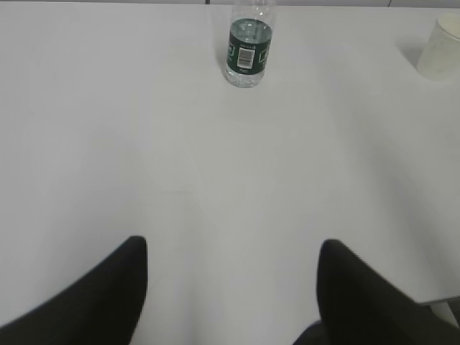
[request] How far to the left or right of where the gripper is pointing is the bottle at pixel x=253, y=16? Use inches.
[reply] To be in line with the bottle at pixel x=253, y=16, the fingertips should slide 1 in right.
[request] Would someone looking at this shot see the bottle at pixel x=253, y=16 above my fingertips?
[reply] Yes.
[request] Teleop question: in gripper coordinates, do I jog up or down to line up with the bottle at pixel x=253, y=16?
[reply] In the end effector's frame, the vertical direction toward the bottle at pixel x=253, y=16 is up.
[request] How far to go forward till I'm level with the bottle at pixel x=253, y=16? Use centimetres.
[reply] Moving straight along its axis, the tool tip reaches the level of the bottle at pixel x=253, y=16 after 39 cm.
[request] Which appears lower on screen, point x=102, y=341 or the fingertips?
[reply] Point x=102, y=341 is lower in the picture.
